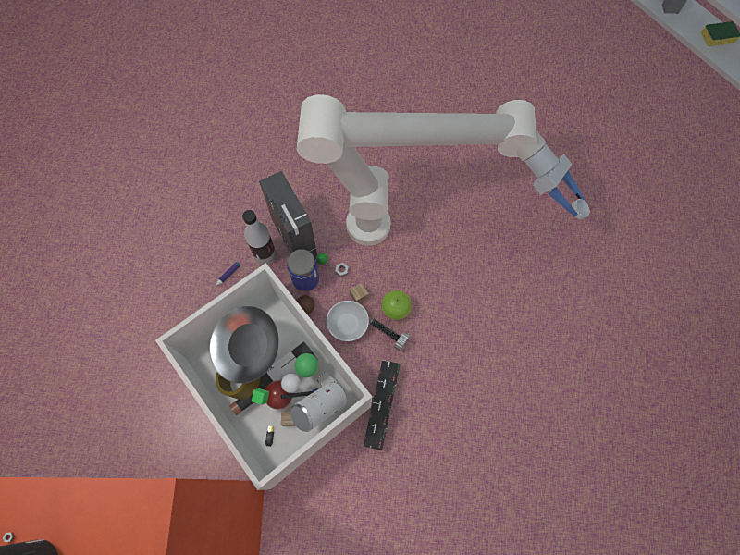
[request] Give me the depth of the cap at <581, 208>.
(A) 137 cm
(B) 261 cm
[reply] (A) 137 cm
[request] Would the can at <318, 406> be more than 80 cm from the camera in this shot?
(A) No
(B) Yes
[reply] (B) Yes
[request] How far does the jar at <302, 269> lie from the point of view of this shot?
(A) 225 cm
(B) 132 cm
(C) 382 cm
(D) 649 cm
[reply] (B) 132 cm
